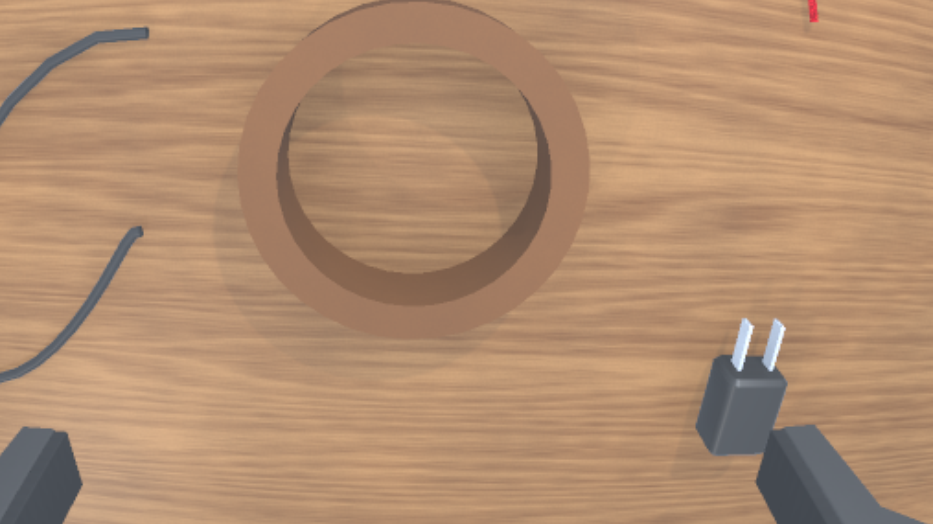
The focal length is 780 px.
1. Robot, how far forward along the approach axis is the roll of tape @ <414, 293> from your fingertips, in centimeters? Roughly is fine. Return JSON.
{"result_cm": 12}
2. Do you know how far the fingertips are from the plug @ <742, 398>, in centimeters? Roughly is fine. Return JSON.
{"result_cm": 17}
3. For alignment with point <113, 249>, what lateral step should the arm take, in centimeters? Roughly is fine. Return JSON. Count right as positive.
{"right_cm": -10}
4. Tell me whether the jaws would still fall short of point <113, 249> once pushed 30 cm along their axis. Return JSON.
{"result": false}
